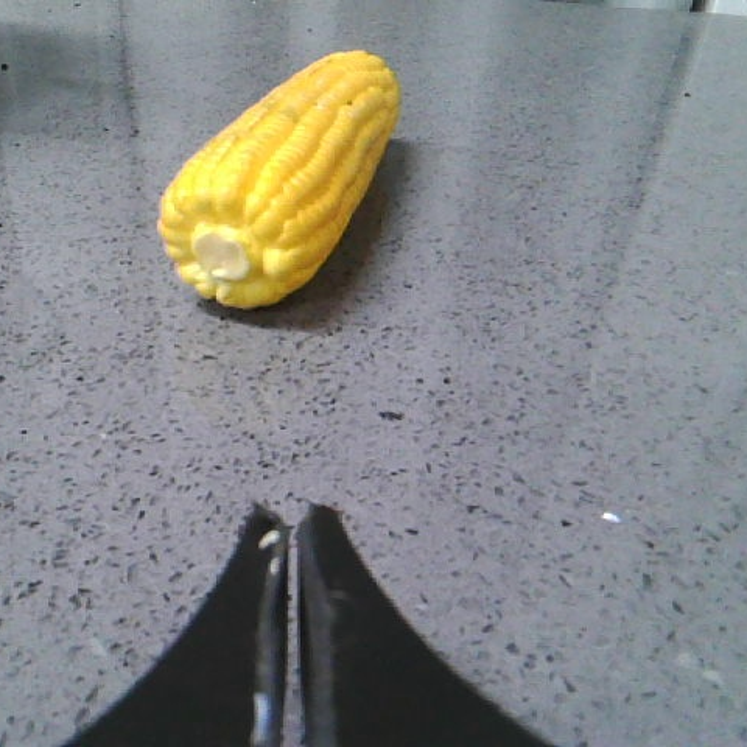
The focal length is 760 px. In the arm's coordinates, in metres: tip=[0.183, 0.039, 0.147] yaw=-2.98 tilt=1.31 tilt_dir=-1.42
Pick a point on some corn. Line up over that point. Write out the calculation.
Corn: at (280, 175)
Spot straight below the gripper: (287, 698)
Offset right in the picture: about 0.000 m
Offset up in the picture: about 0.130 m
Picture right, in the arm's axes = (cos(yaw), sin(yaw)) = (cos(-2.98), sin(-2.98)) = (-0.987, -0.161)
Picture up, in the arm's axes = (-sin(yaw), cos(yaw)) = (0.161, -0.987)
Move = offset right * picture right + offset up * picture up = 0.000 * (-0.987, -0.161) + 0.130 * (0.161, -0.987) = (0.021, -0.128) m
Target = tip + move = (0.183, 0.039) + (0.021, -0.128) = (0.204, -0.089) m
Length of the move = sqrt(0.021^2 + (-0.128)^2) = 0.130 m
Already lined up (within 0.02 m)? 0.130 >= 0.02, so no
